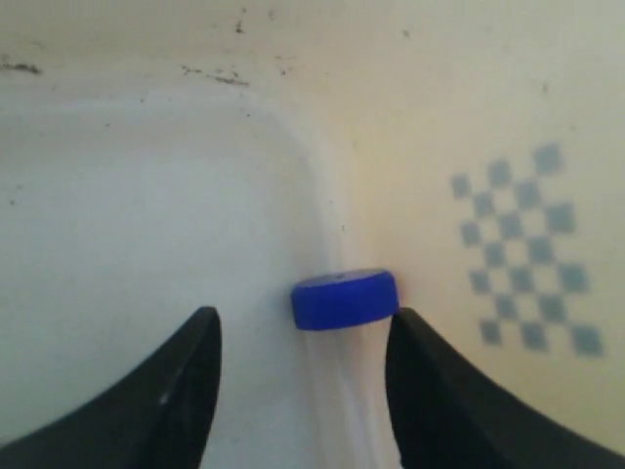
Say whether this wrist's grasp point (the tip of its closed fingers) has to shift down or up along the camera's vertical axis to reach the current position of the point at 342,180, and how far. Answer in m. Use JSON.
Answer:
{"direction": "up", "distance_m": 0.044}

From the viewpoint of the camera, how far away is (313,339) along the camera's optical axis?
15.9 centimetres

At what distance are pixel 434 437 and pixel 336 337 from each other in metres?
0.077

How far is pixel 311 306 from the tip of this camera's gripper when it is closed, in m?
0.027

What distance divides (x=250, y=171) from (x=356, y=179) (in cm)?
3.6

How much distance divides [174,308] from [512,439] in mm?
107

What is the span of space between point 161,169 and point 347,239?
66mm

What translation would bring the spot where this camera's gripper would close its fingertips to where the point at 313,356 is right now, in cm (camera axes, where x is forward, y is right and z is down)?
(3.8, 0.1, 1.5)

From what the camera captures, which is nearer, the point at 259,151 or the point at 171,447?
the point at 171,447

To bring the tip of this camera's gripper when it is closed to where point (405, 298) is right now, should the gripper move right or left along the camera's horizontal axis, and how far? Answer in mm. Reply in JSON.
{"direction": "right", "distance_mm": 31}

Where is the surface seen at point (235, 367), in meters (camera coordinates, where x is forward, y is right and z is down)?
(0.150, -0.023, 0.048)

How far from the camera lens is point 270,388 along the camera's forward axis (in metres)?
0.151

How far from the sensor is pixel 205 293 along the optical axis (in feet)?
0.497

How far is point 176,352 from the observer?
9.2cm

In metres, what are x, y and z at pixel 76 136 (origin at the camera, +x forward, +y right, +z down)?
(0.145, -0.070, -0.023)

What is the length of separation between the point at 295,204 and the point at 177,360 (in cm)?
8.5

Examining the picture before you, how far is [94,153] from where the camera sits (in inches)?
5.75

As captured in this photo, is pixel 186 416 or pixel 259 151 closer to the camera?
pixel 186 416

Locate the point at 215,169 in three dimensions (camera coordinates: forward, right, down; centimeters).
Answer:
(15.8, -3.1, -1.5)

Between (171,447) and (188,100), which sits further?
(188,100)

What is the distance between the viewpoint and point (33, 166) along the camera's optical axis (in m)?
0.141

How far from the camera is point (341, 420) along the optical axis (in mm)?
157

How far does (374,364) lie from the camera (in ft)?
0.535

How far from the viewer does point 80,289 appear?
0.457ft
